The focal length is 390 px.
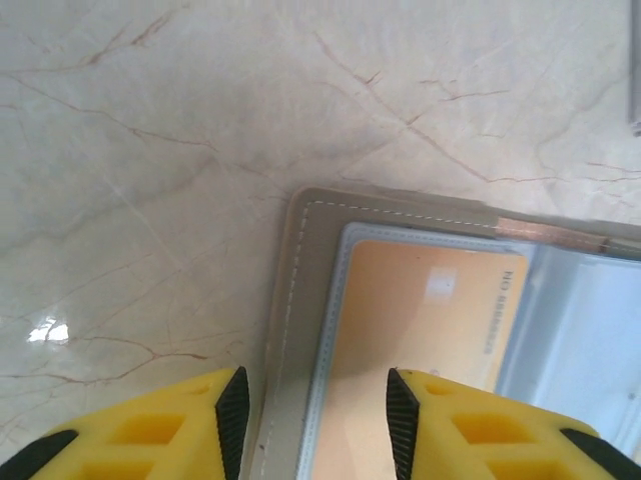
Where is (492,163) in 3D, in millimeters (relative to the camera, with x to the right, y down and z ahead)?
(49, -21, 107)

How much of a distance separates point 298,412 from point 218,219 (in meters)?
0.055

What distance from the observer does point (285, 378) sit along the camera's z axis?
0.101 metres

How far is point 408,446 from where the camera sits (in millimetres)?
76

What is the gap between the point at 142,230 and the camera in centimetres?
8.4

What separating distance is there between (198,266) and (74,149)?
0.112 feet

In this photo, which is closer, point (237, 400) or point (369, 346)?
point (237, 400)

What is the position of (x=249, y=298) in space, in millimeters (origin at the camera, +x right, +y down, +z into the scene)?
(-16, 14, 95)

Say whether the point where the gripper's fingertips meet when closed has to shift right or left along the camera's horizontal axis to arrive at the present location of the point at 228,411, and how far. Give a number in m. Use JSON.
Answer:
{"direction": "left", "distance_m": 0.017}

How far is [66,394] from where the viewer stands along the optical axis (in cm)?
8.7

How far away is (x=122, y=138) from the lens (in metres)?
0.078

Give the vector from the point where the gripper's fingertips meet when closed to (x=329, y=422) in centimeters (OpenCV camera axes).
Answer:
(0.3, 1.4, 1.3)

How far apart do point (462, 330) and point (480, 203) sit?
3.6cm

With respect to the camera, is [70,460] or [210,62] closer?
[70,460]

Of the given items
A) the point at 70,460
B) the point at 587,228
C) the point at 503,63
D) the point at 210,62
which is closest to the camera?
the point at 70,460

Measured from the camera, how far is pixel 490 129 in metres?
0.104

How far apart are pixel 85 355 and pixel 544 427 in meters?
0.091

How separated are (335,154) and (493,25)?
52 mm

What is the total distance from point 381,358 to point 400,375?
2.1cm

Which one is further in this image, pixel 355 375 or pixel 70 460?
pixel 355 375

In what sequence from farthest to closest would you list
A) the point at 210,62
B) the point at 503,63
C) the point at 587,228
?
the point at 587,228 > the point at 503,63 > the point at 210,62

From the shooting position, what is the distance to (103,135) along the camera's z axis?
3.02 inches

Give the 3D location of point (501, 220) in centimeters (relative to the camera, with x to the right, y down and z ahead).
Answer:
(5.4, -0.6, 11.3)

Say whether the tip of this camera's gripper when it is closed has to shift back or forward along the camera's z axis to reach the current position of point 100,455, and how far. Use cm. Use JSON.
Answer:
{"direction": "back", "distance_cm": 3.7}

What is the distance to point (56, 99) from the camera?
0.073 m

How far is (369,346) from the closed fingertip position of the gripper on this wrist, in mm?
18

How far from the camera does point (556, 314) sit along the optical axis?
12.3cm
